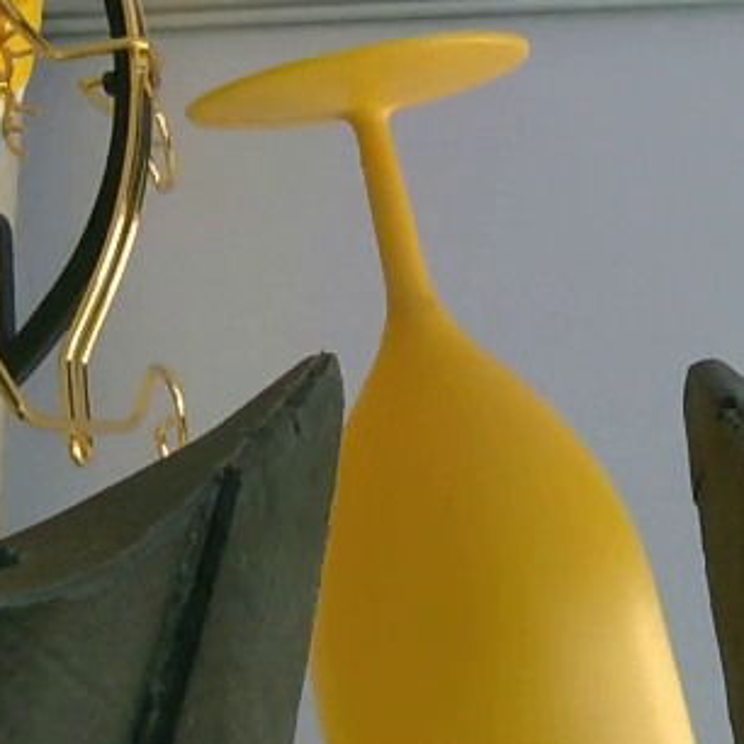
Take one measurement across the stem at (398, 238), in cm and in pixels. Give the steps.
True span ≈ 4.5 cm
Endpoints: (372, 112), (413, 310)
Apparent span = √((413 - 372)² + (310 - 112)²) = 202 px
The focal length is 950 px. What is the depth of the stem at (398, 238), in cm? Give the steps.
Distance from the camera = focal length × true span / apparent span = 950 × 4.5 / 202 = 21.2 cm
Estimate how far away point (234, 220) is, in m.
0.89
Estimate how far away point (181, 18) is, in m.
0.92
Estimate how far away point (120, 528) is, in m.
0.08
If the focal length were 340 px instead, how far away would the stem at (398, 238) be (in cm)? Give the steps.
Distance from the camera = focal length × true span / apparent span = 340 × 4.5 / 202 = 7.6 cm
